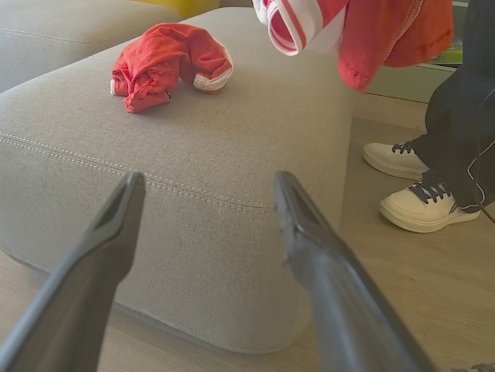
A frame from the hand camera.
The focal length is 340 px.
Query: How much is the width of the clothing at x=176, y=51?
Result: 92 millimeters
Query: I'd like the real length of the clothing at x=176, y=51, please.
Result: 168 millimeters
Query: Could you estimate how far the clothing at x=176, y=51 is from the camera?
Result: 448 millimeters
